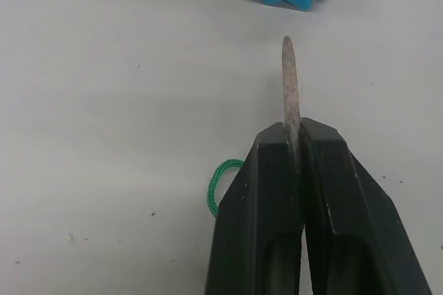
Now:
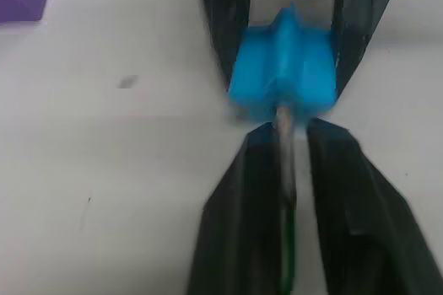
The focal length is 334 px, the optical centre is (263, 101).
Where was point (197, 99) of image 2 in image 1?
[232, 2]
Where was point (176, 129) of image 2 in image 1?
[213, 22]
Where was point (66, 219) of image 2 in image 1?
[119, 75]
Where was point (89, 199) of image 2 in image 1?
[138, 63]
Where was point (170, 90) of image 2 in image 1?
out of view
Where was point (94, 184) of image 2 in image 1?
[143, 53]
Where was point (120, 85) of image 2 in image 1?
out of view
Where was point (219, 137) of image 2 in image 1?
[247, 32]
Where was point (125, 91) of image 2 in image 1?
out of view
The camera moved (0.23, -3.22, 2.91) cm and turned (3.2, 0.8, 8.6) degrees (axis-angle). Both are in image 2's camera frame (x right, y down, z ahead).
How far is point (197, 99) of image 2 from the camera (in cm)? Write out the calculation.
Same point in image 1: (232, 2)
Lens distortion: small
Corrected for the turn = (232, 2) rotated by (-3.2, -0.8, -8.6) degrees = (215, 28)
Shift in y = 28 - 99 = -71 px
Pixels from centre = 28 - 101 = -73 px
Depth = (focal length * move down - pixels from centre * move ahead) / shift = (334 * (-3.22) - (-73) * 2.91) / (-71) = (-1075.48 - (-212.43)) / (-71) = -863.05 / (-71) = 12.2 cm
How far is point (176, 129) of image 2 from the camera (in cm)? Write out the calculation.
Same point in image 1: (213, 22)
Lens distortion: small
Corrected for the turn = (213, 22) rotated by (-3.2, -0.8, -8.6) degrees = (199, 50)
Shift in y = 50 - 129 = -79 px
Pixels from centre = 50 - 101 = -51 px
Depth = (focal length * move down - pixels from centre * move ahead) / shift = (334 * (-3.22) - (-51) * 2.91) / (-79) = (-1075.48 - (-148.41)) / (-79) = -927.07 / (-79) = 11.7 cm
